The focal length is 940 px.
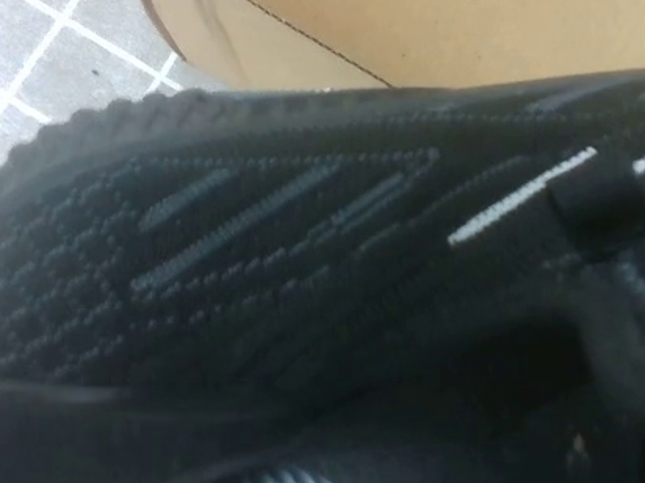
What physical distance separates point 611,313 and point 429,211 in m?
0.023

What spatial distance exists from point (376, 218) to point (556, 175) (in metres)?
0.021

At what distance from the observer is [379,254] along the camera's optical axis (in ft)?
0.351

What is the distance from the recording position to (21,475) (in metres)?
0.098

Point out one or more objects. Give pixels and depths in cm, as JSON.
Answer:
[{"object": "shoe", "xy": [270, 261], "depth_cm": 10.8}]

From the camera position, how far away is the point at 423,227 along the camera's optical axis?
106 millimetres

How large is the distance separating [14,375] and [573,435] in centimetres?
6.3

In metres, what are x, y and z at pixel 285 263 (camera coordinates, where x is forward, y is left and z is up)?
(0.108, 0.004, -0.003)

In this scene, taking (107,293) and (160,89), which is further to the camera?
(160,89)

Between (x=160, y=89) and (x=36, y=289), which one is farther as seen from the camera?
(x=160, y=89)

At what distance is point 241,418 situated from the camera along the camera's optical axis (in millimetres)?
106

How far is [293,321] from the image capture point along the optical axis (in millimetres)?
108

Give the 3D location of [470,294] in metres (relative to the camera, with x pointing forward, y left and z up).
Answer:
(0.105, -0.017, -0.006)

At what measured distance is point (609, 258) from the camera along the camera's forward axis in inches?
3.89

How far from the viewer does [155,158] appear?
0.110 meters

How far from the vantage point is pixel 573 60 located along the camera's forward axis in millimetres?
375

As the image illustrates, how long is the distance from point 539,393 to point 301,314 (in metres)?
0.028

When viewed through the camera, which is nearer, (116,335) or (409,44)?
(116,335)
